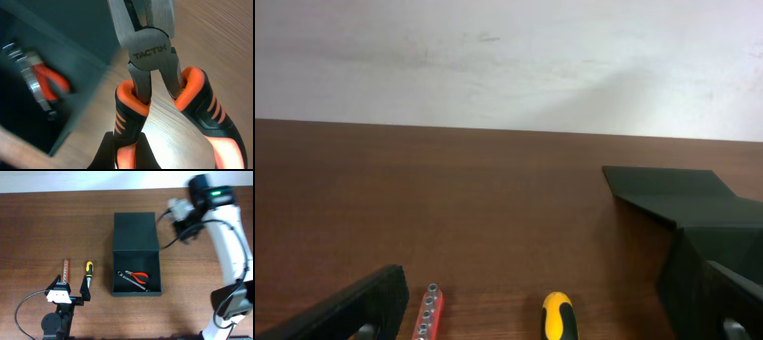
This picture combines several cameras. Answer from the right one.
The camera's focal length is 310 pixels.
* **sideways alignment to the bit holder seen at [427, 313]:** 0.10 meters to the left
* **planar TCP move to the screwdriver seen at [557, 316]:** 0.00 meters to the right; 0.14 meters down
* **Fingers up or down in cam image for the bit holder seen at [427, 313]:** down
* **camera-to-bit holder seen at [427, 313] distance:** 0.25 meters
